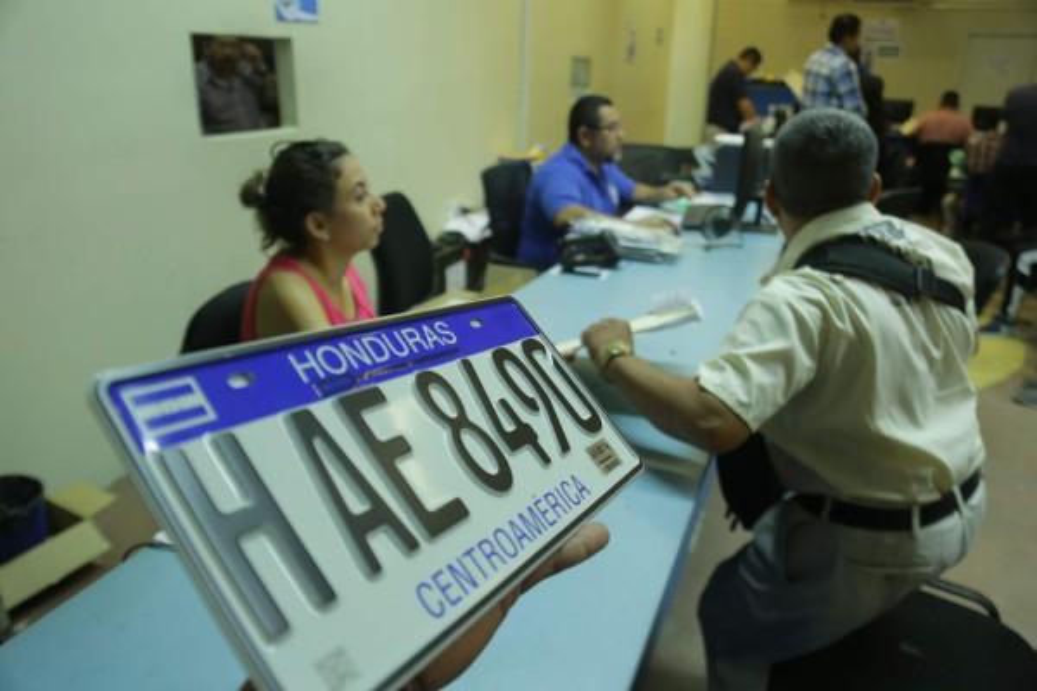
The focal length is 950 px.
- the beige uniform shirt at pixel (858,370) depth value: 5.3 feet
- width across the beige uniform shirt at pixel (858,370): 1.7 feet
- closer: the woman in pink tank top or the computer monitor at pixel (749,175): The woman in pink tank top
